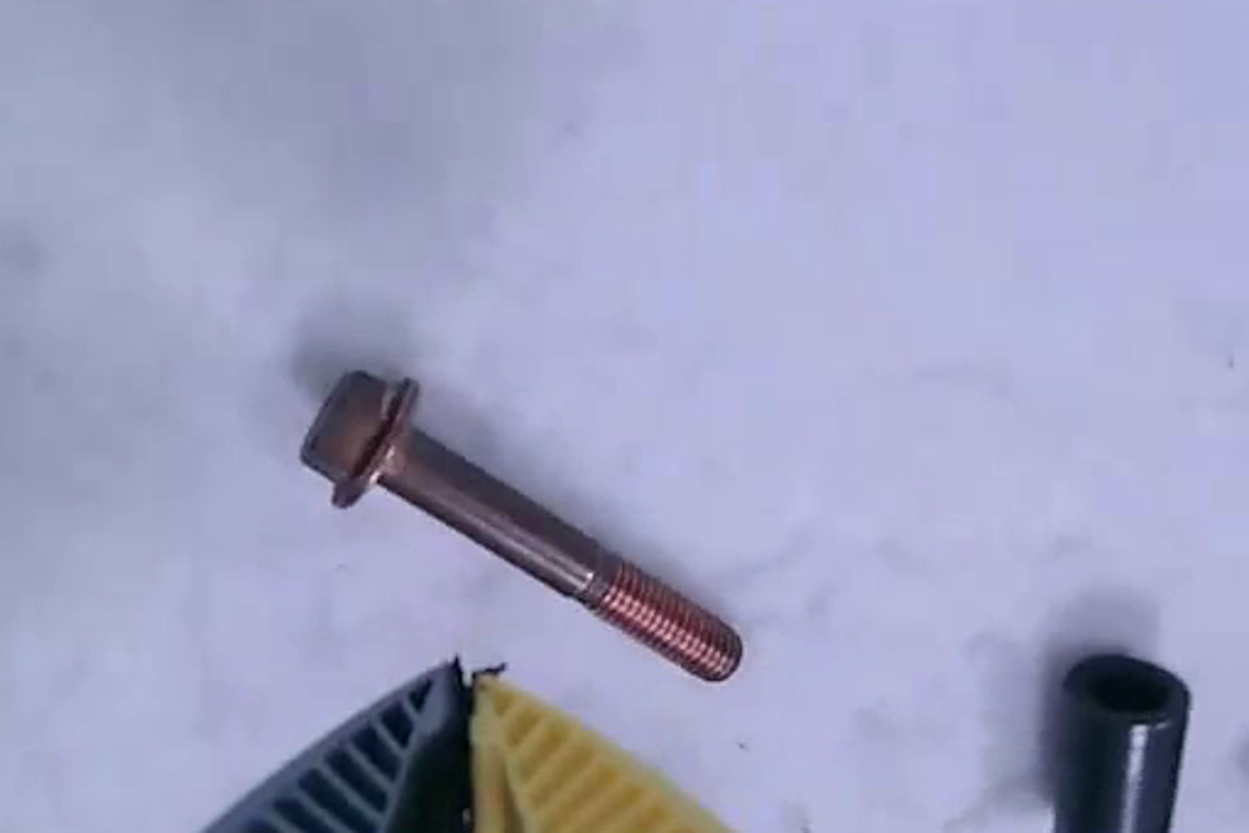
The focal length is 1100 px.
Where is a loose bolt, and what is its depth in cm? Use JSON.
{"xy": [508, 525], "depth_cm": 16.3}
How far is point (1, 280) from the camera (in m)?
0.156
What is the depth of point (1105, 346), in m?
0.162
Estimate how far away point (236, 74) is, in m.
0.146
